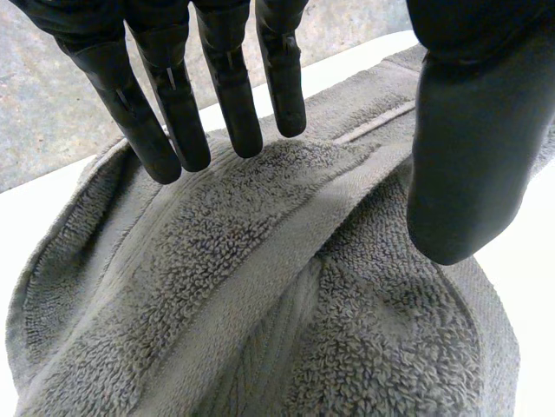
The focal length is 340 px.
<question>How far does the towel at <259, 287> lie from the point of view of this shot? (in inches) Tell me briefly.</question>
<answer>That's 4.1 in.</answer>
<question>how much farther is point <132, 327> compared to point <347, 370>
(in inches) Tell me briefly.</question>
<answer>I'd say 0.8 in.</answer>
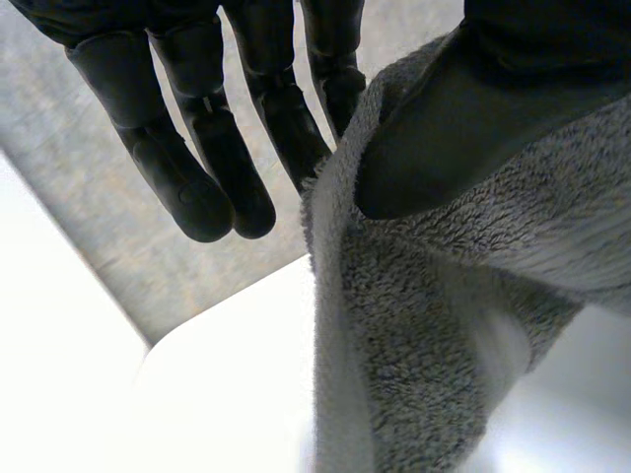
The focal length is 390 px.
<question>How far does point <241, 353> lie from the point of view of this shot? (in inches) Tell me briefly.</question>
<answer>That's 17.4 in.</answer>
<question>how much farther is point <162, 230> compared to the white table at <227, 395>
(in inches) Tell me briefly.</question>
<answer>I'd say 7.2 in.</answer>
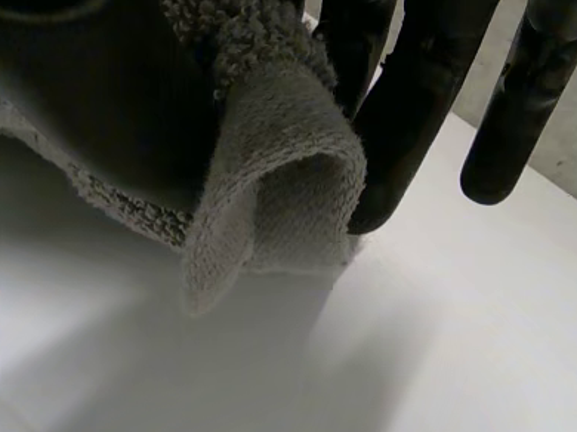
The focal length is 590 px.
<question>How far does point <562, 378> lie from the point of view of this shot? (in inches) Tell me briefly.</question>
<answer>That's 10.4 in.</answer>
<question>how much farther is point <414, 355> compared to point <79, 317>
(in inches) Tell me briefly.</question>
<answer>I'd say 2.4 in.</answer>
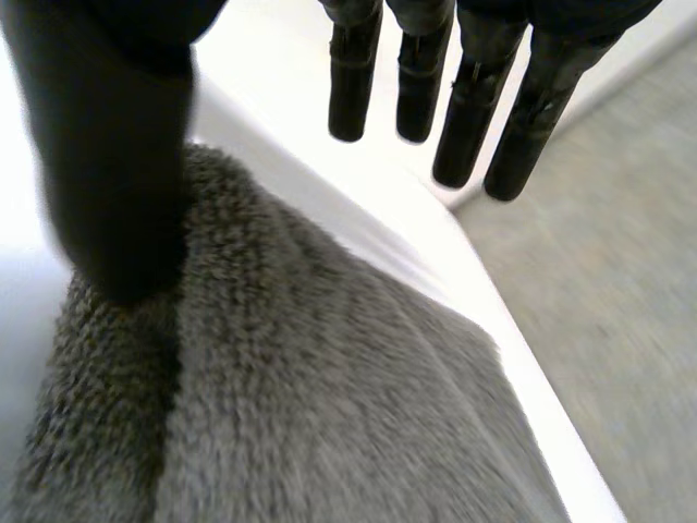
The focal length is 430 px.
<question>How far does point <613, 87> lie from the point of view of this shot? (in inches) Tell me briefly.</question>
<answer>That's 29.0 in.</answer>
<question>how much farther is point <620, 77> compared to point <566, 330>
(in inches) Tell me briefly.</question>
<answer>I'd say 3.9 in.</answer>
